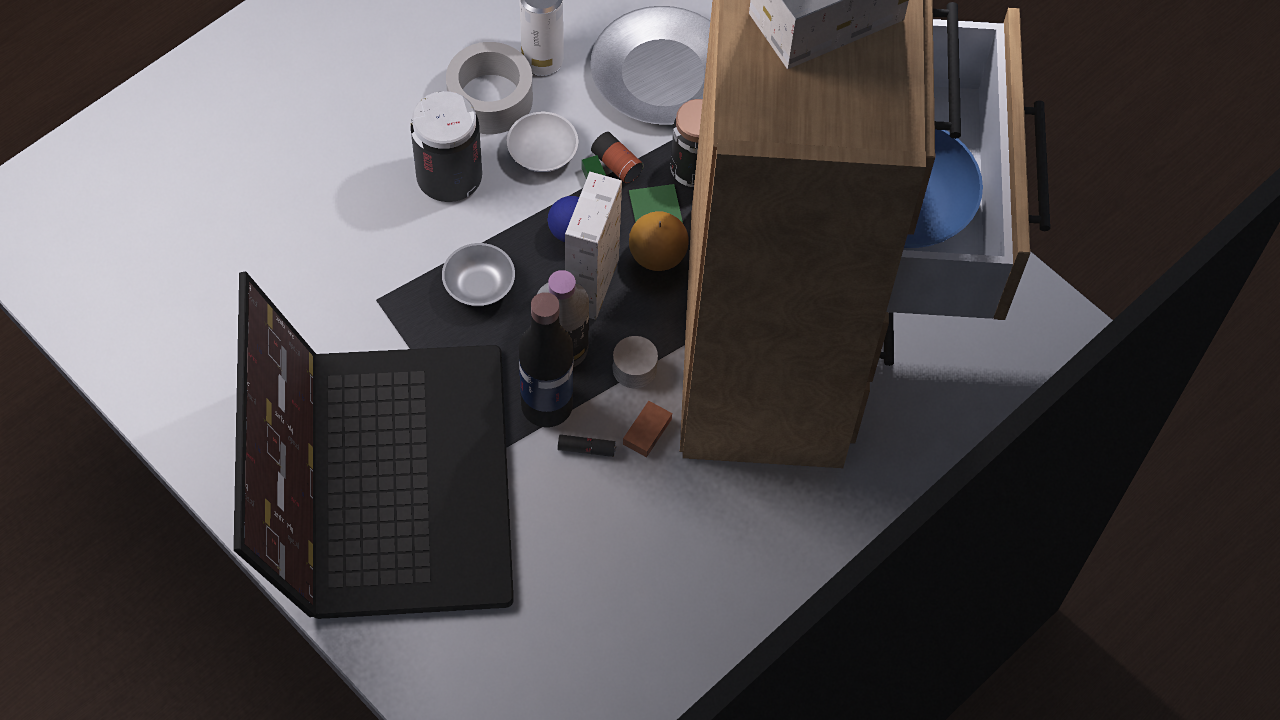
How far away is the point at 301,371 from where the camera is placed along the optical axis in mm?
2317

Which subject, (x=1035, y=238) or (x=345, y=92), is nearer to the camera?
(x=345, y=92)

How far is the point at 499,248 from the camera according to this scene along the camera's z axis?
243.6cm

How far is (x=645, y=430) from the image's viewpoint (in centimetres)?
233.9

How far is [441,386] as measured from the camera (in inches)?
92.95

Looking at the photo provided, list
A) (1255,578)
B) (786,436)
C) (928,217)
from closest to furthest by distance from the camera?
(928,217) < (786,436) < (1255,578)

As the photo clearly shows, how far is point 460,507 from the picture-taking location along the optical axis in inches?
90.12

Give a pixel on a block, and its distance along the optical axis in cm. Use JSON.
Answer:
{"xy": [647, 428], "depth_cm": 234.1}

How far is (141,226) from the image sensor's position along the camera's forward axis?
8.095ft

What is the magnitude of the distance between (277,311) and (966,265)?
0.78 metres

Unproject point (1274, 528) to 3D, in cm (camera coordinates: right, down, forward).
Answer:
(97.7, 25.9, 314.7)

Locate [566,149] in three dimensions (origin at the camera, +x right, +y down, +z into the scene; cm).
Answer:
(-9.1, -26.1, 253.1)

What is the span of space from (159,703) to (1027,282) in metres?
1.39

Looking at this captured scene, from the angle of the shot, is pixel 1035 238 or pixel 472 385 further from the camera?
pixel 1035 238

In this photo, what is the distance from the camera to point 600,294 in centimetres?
239.8

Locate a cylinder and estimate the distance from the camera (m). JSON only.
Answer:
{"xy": [635, 362], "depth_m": 2.360}

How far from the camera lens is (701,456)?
233.3 centimetres

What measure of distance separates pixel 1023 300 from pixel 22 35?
192.0 centimetres

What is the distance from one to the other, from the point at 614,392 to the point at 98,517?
108.4 cm
